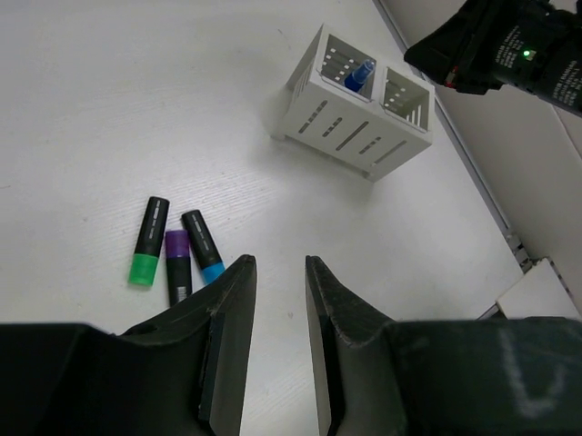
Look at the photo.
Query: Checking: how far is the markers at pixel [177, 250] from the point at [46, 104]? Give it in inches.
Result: 9.0 in
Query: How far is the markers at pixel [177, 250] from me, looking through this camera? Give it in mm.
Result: 406 mm
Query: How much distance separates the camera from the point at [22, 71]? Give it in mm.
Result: 410 mm
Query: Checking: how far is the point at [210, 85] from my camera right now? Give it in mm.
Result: 509 mm
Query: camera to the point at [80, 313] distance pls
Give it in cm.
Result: 36.2 cm
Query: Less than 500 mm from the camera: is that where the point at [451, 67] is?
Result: Yes
